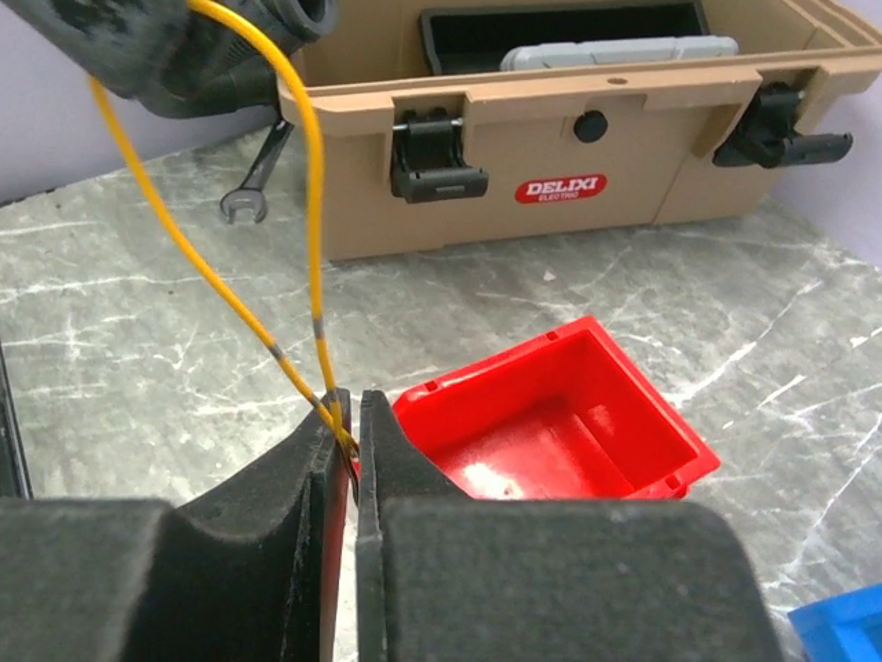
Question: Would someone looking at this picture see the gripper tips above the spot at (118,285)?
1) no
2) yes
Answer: 1

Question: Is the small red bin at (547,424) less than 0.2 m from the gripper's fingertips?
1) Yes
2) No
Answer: 2

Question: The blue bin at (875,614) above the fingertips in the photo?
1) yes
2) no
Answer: 2

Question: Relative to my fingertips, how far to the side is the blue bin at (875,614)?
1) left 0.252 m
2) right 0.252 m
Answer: 2

